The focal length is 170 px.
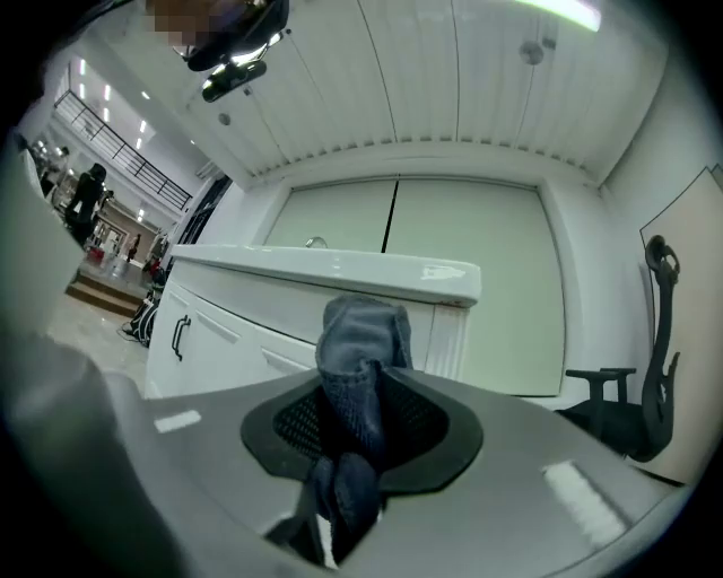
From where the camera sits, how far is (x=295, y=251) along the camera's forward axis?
0.273 m

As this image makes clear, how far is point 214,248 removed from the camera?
358 mm

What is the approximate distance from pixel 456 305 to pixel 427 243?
137.1 cm

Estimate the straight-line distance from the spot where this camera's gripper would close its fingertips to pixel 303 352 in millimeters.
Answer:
164

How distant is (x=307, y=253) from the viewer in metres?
0.263

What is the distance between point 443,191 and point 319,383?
2.029 meters

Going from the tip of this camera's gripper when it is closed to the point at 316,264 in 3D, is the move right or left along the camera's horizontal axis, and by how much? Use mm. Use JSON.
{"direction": "left", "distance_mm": 62}

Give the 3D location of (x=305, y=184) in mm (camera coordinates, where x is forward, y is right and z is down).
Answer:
(2279, -865, -1539)

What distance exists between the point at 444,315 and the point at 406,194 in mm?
1846

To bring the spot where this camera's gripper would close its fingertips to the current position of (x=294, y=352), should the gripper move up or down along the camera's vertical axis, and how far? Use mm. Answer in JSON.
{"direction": "down", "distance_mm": 51}

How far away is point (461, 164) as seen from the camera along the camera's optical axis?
56.68 inches

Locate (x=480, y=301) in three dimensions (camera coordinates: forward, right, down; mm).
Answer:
(1137, 899, 123)

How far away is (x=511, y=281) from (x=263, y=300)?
5.226ft

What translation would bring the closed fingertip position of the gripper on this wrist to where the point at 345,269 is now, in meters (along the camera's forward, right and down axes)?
(0.129, -0.018, -0.076)

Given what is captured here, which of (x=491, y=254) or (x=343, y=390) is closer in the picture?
(x=343, y=390)

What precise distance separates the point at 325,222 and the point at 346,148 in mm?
1109

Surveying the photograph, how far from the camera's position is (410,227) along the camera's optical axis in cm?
153.9

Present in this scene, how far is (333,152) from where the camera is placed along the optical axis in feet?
6.356

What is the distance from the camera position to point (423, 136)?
4.908 ft

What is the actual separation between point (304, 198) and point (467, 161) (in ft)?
6.895

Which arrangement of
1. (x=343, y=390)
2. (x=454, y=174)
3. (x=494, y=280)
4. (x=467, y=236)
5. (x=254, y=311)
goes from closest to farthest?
1. (x=343, y=390)
2. (x=254, y=311)
3. (x=494, y=280)
4. (x=467, y=236)
5. (x=454, y=174)

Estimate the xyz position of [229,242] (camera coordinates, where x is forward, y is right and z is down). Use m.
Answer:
(2.157, -2.023, -0.667)

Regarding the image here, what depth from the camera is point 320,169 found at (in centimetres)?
201.1

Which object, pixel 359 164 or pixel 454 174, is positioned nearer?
pixel 454 174

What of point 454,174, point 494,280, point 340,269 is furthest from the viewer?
point 454,174

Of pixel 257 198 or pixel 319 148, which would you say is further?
pixel 257 198

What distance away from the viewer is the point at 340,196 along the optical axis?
6.453 ft
